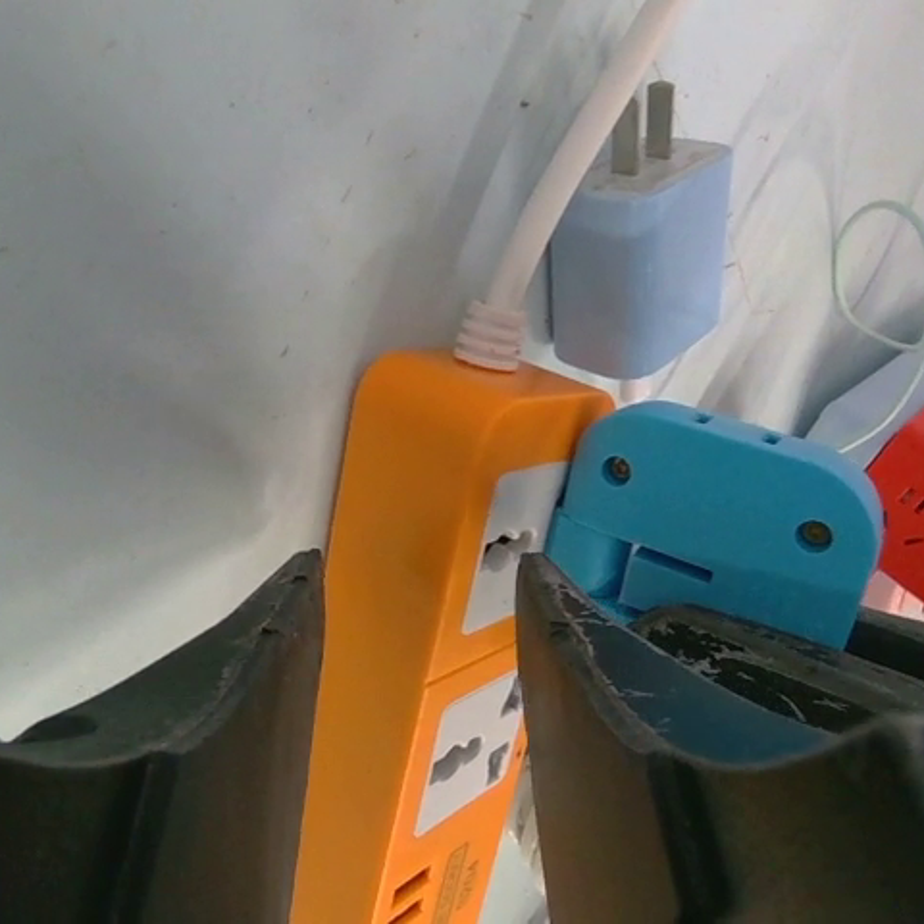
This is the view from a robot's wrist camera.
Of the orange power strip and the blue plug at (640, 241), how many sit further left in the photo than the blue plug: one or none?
One.
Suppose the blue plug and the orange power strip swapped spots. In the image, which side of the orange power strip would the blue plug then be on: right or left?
Left.
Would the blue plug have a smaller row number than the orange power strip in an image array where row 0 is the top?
Yes.
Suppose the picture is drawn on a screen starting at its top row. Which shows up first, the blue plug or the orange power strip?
The blue plug.
